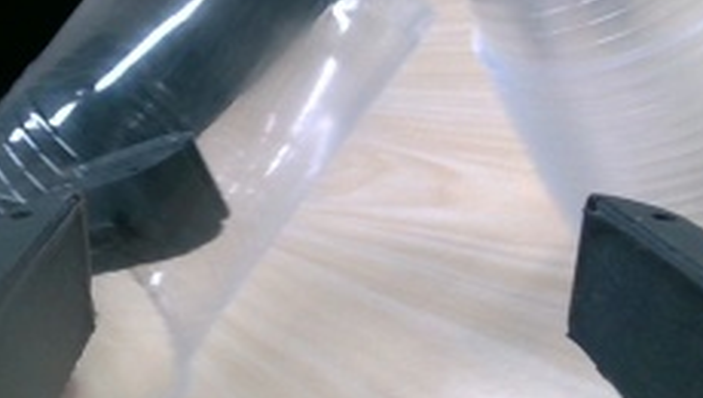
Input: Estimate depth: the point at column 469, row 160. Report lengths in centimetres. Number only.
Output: 31.3
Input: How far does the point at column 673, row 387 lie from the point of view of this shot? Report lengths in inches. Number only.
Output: 3.3
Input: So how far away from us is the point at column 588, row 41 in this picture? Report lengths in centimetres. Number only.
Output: 14.7
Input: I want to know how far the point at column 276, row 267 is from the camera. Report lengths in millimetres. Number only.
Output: 331
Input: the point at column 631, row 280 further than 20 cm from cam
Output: No.
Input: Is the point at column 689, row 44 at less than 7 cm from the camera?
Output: No.
